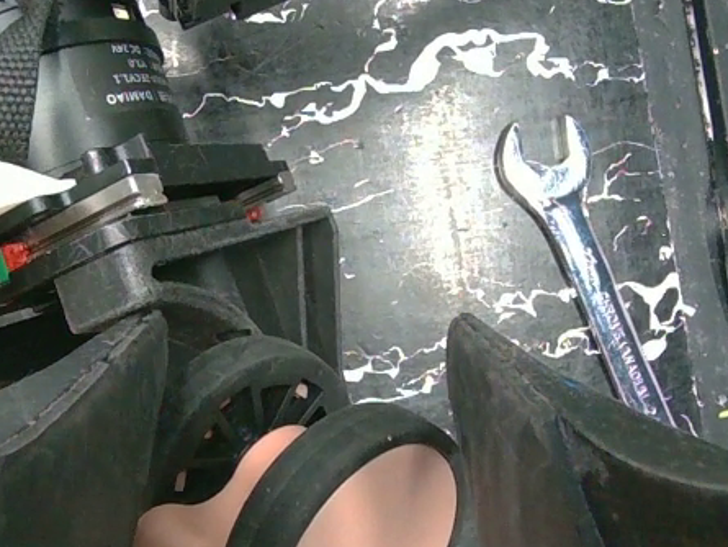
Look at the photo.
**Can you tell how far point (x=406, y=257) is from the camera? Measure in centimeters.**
About 33.2 cm from the camera.

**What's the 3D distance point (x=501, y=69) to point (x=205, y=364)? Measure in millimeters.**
I'd say 238 mm.

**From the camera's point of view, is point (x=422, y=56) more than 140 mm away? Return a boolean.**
True

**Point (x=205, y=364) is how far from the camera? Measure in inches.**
Point (x=205, y=364) sits about 6.1 in away.

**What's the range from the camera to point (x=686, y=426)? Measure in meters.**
0.348 m, roughly.

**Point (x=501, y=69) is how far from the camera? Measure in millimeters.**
Somewhere near 336 mm.

